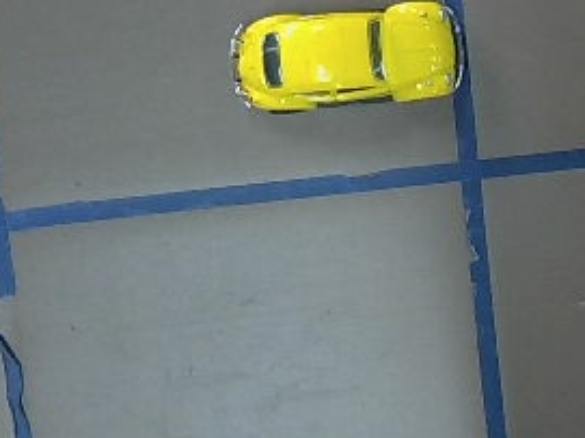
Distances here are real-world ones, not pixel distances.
Euclidean the point at (x=478, y=272)–the point at (x=471, y=391): 2.4 inches
depth reading for the point at (x=247, y=264): 20.4 inches
direct distance the point at (x=247, y=264)–the point at (x=11, y=288): 4.7 inches
z offset the point at (x=16, y=320) from the point at (x=404, y=46): 3.0 inches
estimated depth of the point at (x=478, y=272): 19.8 inches
the point at (x=11, y=288) distance to camera: 21.1 inches
camera depth of the point at (x=393, y=341): 20.1 inches
